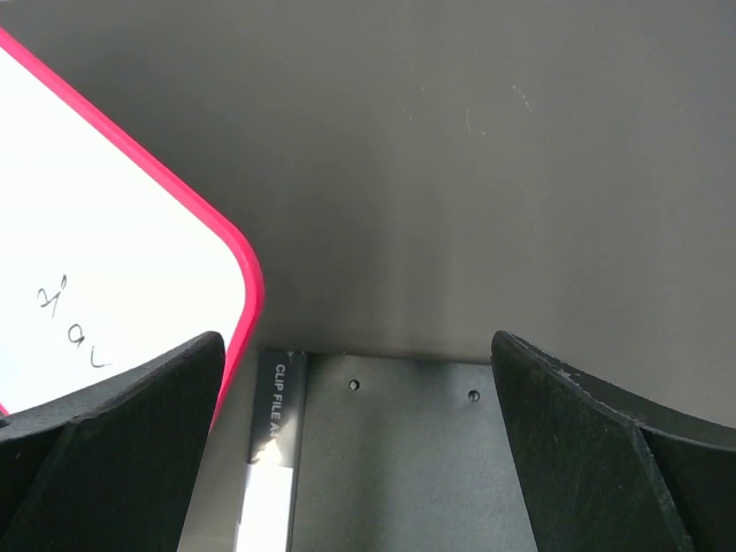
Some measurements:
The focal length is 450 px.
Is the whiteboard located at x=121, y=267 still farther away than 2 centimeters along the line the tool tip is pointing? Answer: Yes
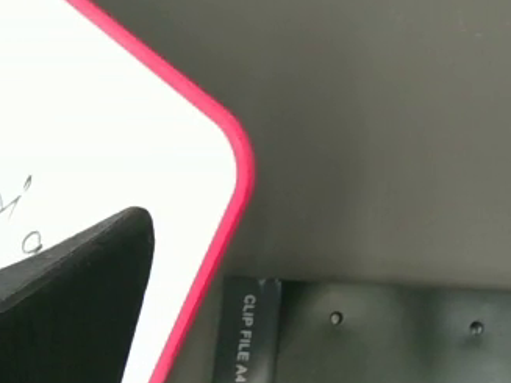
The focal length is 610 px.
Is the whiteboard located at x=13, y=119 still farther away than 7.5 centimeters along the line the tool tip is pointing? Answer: Yes
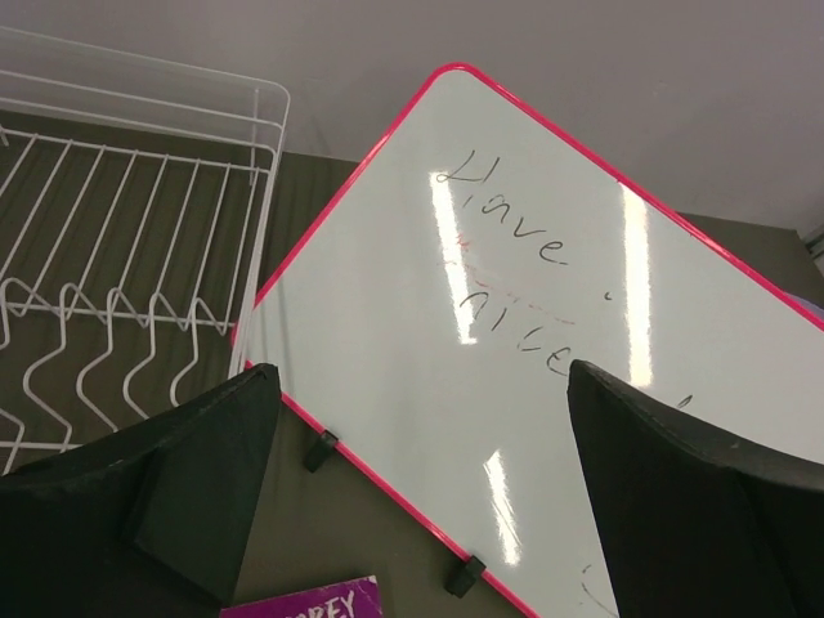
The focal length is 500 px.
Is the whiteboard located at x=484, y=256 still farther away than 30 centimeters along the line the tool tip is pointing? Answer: No
